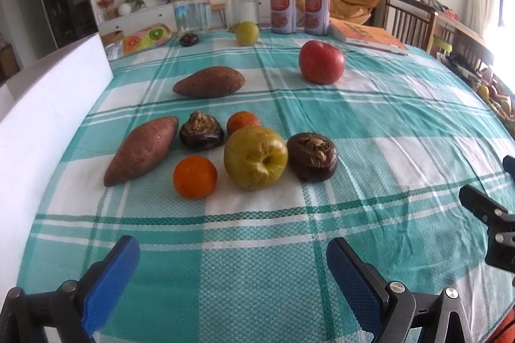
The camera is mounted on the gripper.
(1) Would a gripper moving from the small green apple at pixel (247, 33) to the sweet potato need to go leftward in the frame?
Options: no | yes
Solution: yes
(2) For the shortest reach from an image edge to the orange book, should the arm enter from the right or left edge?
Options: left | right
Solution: right
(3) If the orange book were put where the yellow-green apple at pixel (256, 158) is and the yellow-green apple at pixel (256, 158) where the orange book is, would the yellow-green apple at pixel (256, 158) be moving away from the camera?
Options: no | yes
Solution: yes
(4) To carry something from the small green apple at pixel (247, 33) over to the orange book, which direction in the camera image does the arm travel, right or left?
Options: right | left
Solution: right
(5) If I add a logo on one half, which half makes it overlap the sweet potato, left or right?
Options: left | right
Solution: left
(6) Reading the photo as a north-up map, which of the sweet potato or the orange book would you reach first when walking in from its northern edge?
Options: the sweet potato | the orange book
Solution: the orange book
